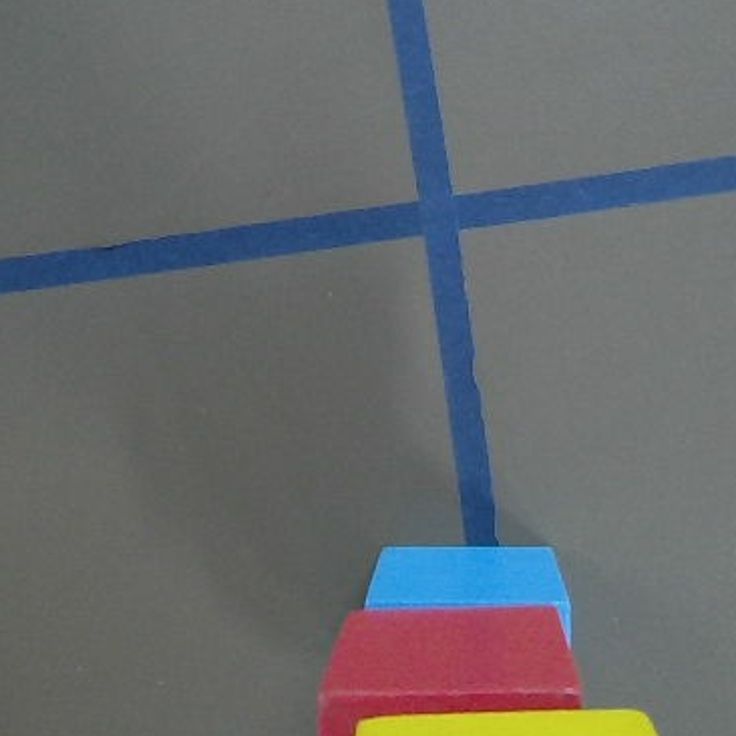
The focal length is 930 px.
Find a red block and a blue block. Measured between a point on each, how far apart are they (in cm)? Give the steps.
Red block: at (407, 660), depth ≈ 19.3 cm
Blue block: at (415, 576), depth ≈ 24.7 cm
Gap across the image ≈ 0.4 cm
Depth gap = 24.7 - 19.3 = 5.4 cm
Straight-line distance = √(gap across the image² + depth gap²) = √(0.4² + 5.4²) = 5.4 cm
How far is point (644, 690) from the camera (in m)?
0.278
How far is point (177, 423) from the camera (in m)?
0.274
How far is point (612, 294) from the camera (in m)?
0.270
